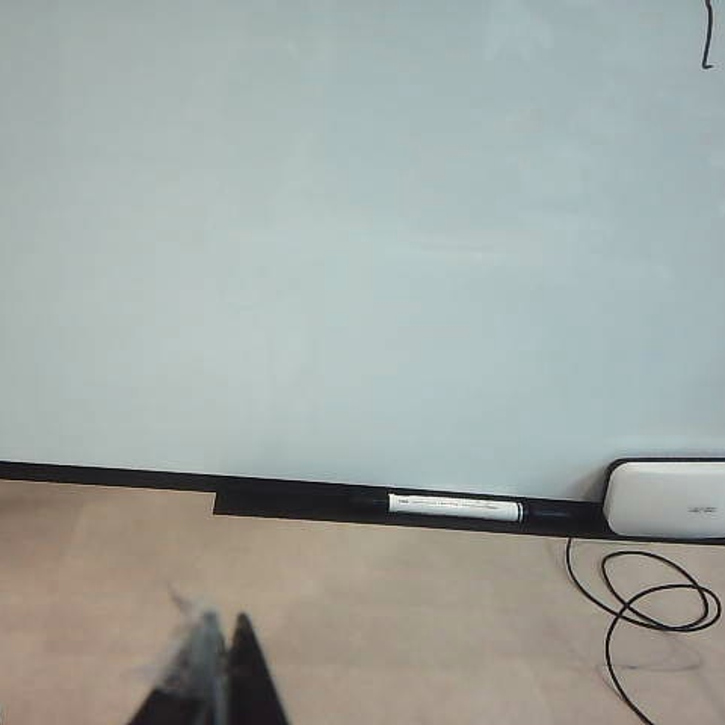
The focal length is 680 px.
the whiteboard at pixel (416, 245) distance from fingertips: 414 millimetres
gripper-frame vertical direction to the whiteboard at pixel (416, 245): down
